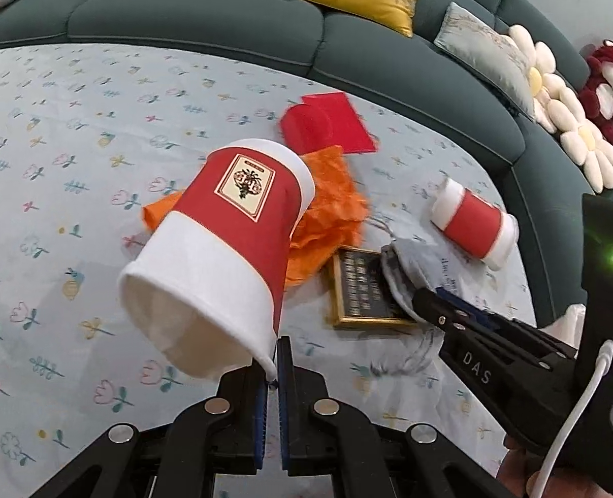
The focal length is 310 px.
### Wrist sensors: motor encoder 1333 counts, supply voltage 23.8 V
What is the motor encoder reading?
The motor encoder reads 1333 counts.

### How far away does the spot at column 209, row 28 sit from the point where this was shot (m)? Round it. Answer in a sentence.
The depth of the spot at column 209, row 28 is 0.58 m.

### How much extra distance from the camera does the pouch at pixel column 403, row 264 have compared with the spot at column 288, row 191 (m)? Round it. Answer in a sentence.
Relative to the camera, the pouch at pixel column 403, row 264 is deeper than the spot at column 288, row 191 by 0.08 m.

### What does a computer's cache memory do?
It keeps frequently used data close to the processor so it can be reached faster.

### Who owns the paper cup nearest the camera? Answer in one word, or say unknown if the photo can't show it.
Unknown

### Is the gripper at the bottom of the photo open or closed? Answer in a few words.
Closed on the cup's rim.

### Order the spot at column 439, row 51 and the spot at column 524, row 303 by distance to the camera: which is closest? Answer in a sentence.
From the camera's viewpoint, the closer of the spot at column 439, row 51 and the spot at column 524, row 303 is the spot at column 524, row 303.

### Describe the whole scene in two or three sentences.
A black gripper holds a red and white paper cup by its rim above a surface covered with a pale floral-patterned cloth. Behind it are a crumpled orange item, some red items, a dark panel with a gold-coloured frame, a grey bag-like item and another red and white cup, with a second black robot arm reaching in from the right. A dark green sofa with cushions runs along the back.

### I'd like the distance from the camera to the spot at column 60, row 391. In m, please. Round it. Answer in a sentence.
The distance from the camera to the spot at column 60, row 391 comes out to 0.12 m.

